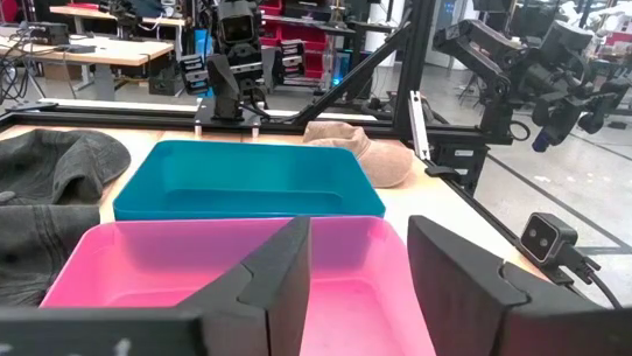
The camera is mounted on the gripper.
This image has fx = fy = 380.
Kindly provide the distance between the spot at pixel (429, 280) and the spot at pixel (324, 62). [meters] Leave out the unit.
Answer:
3.65
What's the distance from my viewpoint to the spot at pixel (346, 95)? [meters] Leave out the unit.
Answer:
0.79
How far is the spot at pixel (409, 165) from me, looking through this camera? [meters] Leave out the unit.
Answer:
0.65
